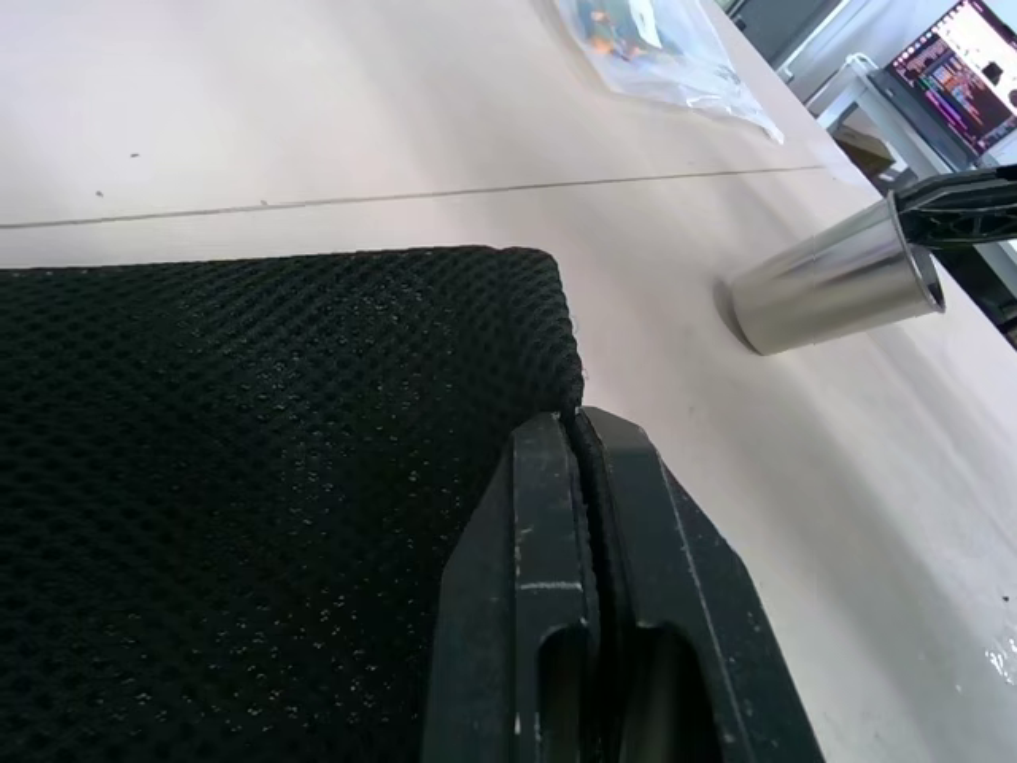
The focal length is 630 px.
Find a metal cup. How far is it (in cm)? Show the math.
Pixel: (855, 277)
Opposite edges: (809, 240), (856, 330)
Size in the image = √((856 - 809)² + (330 - 240)²) = 102 px
True size ≈ 4.5 cm
Depth = focal length · true size / size in the image = 630 · 4.5 / 102 = 27.8 cm
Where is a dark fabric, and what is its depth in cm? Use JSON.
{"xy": [248, 449], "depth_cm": 10.0}
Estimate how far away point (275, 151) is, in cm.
19.8
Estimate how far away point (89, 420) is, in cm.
9.9
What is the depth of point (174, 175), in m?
0.172
